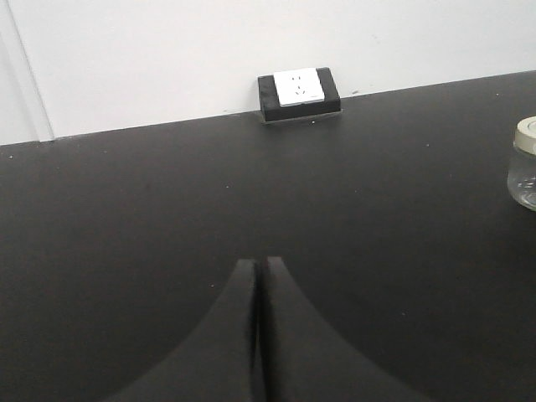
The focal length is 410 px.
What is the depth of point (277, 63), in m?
0.833
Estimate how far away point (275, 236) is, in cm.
42.9
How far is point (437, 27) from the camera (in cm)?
83.7
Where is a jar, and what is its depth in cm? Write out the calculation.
Pixel: (523, 163)
Endpoints: (521, 120), (521, 204)
Span in the image = 204 − 120 = 84 px
True span ≈ 8.6 cm
Distance from the camera = focal length × true span ÷ span in the image = 410 × 8.6 ÷ 84 = 42.0 cm
